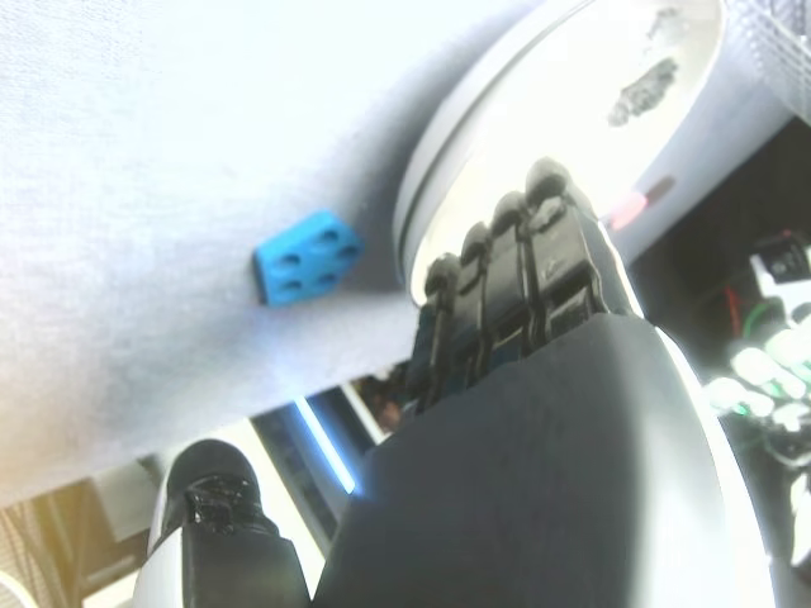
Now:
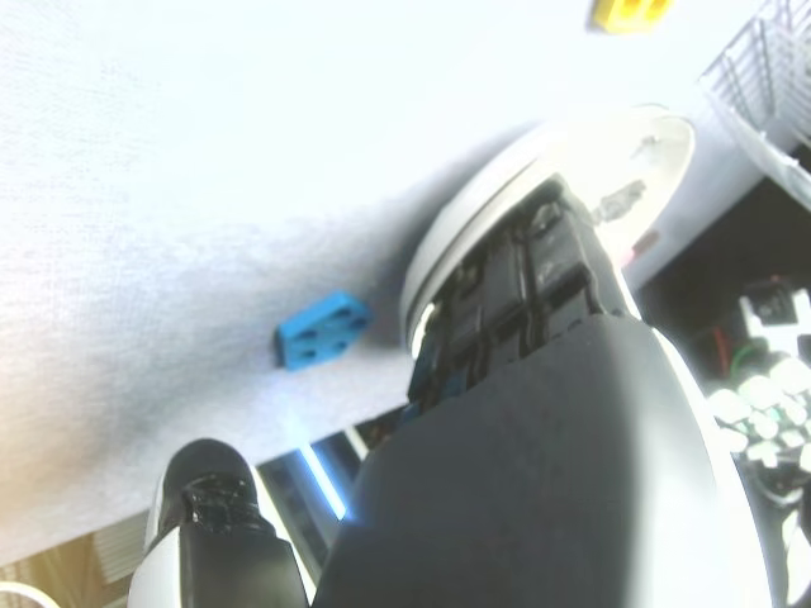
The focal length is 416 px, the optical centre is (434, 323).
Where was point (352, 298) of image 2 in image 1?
[339, 219]
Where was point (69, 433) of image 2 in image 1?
[19, 365]
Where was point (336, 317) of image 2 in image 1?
[321, 240]
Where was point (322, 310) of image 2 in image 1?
[305, 232]
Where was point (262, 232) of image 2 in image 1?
[223, 112]
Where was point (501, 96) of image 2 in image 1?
out of view
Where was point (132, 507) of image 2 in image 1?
[113, 457]
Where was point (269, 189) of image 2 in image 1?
[226, 47]
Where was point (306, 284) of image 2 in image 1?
[283, 195]
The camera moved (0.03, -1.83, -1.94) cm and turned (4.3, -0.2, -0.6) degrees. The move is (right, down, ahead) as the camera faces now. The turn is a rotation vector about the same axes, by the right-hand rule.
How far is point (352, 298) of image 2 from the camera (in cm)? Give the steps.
Match in image 1: (339, 219)
Lens distortion: small
Without the rotation = (339, 219) rotated by (-4.3, 0.2, 0.6) degrees = (343, 251)
Parallax in y = 251 − 298 = -47 px
Pixels from centre = 251 − 323 = -72 px
Depth = (focal length × move down − pixels from centre × move ahead) / parallax = (416 × (-1.83) − (-72) × (-1.94)) / (-47) = (-761.28 − 139.68) / (-47) = -900.96 / (-47) = 19.2 cm
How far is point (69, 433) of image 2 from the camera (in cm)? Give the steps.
Match in image 1: (19, 365)
Lens distortion: small
Without the rotation = (19, 365) rotated by (-4.3, 0.2, 0.6) degrees = (17, 392)
Parallax in x = 17 − 69 = -52 px
Pixels from centre = 17 − 434 = -417 px
Depth = (focal length × move right − pixels from centre × move ahead) / parallax = (416 × 0.03 − (-417) × (-1.94)) / (-52) = (12.48 − 808.98) / (-52) = -796.5 / (-52) = 15.3 cm
